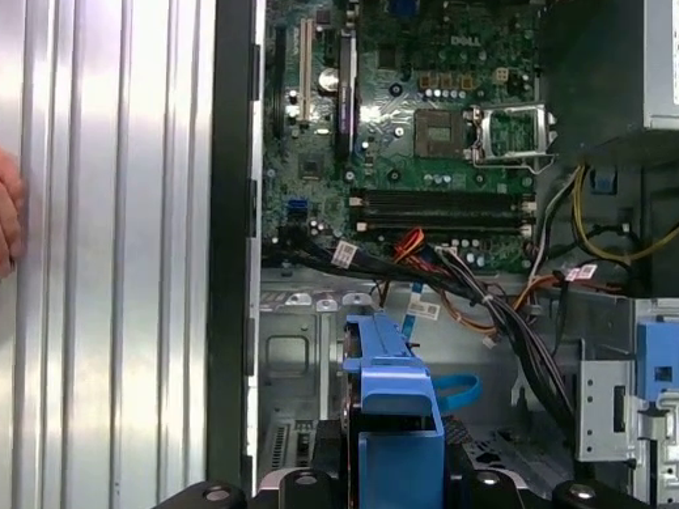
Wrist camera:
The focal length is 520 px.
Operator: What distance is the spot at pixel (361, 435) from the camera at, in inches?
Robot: About 5 inches from the camera.
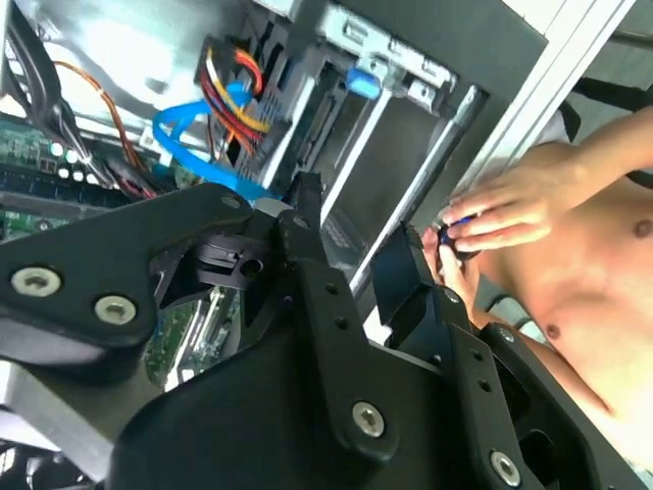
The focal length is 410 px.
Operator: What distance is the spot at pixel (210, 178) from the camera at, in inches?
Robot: About 7 inches from the camera.
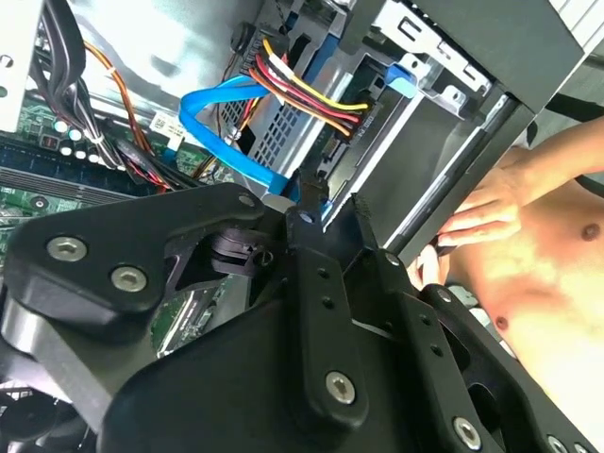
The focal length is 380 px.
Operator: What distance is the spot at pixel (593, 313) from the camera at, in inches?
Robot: About 23 inches from the camera.
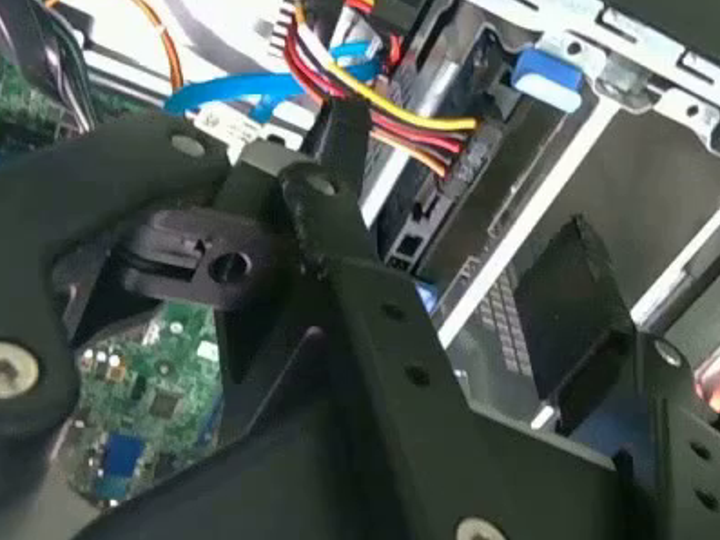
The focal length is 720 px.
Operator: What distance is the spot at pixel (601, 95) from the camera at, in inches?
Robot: About 7 inches from the camera.
